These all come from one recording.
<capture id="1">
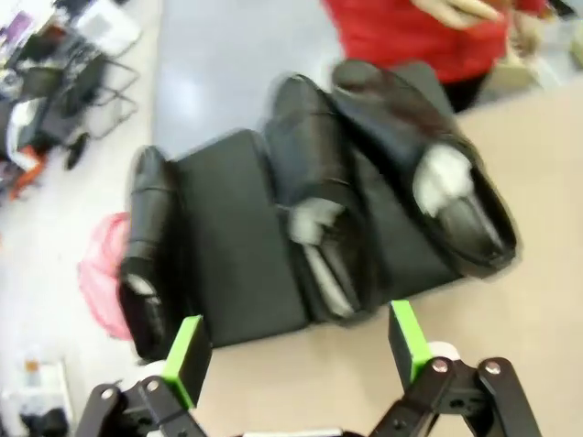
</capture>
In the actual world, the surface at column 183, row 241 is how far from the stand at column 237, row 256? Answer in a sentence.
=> The distance of the surface at column 183, row 241 from the stand at column 237, row 256 is about 8 centimetres.
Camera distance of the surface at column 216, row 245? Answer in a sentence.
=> The distance from the camera to the surface at column 216, row 245 is 40 centimetres.
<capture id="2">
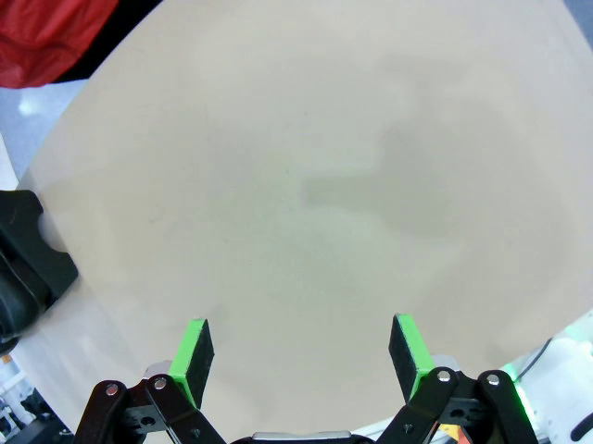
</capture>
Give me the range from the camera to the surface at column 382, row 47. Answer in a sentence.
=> The surface at column 382, row 47 lies at roughly 29 centimetres from the camera.
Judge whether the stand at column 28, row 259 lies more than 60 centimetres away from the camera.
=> No.
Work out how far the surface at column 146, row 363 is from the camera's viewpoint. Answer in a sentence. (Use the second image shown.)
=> The range from the camera to the surface at column 146, row 363 is 45 centimetres.
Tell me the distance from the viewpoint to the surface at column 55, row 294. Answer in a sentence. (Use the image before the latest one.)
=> The camera is separated from the surface at column 55, row 294 by 203 centimetres.
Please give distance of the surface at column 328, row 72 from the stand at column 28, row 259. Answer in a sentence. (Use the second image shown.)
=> The surface at column 328, row 72 and the stand at column 28, row 259 sit about 45 centimetres from each other.
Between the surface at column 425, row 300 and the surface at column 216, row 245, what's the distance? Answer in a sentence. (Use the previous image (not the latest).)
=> In the real scene, the surface at column 425, row 300 and the surface at column 216, row 245 are separated by 26 centimetres, point to point.
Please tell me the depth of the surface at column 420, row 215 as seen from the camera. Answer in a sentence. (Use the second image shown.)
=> The distance from the camera to the surface at column 420, row 215 is 32 centimetres.
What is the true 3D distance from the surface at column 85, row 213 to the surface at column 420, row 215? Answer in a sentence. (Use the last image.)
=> The estimated distance from the surface at column 420, row 215 to the surface at column 85, row 213 is 43 centimetres.
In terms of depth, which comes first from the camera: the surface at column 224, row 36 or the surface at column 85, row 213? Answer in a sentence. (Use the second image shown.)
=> Between the surface at column 224, row 36 and the surface at column 85, row 213, the lens is nearest to the surface at column 224, row 36.
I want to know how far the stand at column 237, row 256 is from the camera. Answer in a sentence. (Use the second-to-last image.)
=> In camera coordinates, the stand at column 237, row 256 has a depth of 39 centimetres.
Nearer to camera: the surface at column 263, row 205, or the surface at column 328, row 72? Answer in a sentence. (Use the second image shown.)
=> The surface at column 263, row 205 and the surface at column 328, row 72 differ in depth, and the closer of them is the surface at column 328, row 72.
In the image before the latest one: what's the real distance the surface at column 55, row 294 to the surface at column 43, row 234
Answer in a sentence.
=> The surface at column 55, row 294 and the surface at column 43, row 234 are 63 centimetres apart.
